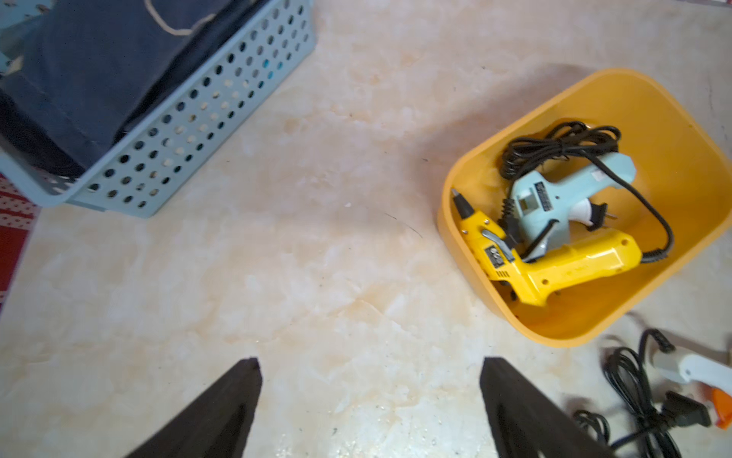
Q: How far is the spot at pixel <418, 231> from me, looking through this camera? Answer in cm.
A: 27.3cm
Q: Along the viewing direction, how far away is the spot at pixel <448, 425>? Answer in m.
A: 0.237m
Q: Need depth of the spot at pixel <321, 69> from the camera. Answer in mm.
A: 310mm
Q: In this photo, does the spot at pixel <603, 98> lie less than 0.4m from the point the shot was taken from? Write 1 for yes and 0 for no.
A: 1
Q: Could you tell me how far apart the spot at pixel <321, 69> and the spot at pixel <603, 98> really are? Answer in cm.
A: 30.5cm
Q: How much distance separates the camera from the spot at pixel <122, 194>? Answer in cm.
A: 22.4cm
